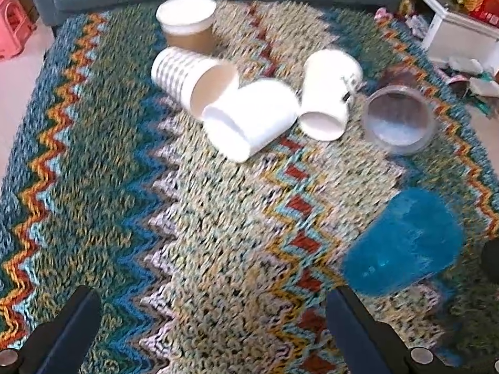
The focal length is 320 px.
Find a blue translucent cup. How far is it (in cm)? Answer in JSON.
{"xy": [415, 239], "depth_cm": 17.7}
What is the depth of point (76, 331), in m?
0.087
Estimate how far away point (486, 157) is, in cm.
34.8
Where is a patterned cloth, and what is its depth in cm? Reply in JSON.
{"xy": [214, 365], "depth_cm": 23.9}
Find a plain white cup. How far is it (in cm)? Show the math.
Pixel: (251, 116)
Edge pixels: (233, 91), (270, 142)
Apparent size = sqrt((270 - 233)^2 + (142 - 91)^2) = 63 px
Real size: about 6.3 cm
Distance = focal length * real size / apparent size = 320 * 6.3 / 63 = 32.0 cm
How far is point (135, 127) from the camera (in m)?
0.352
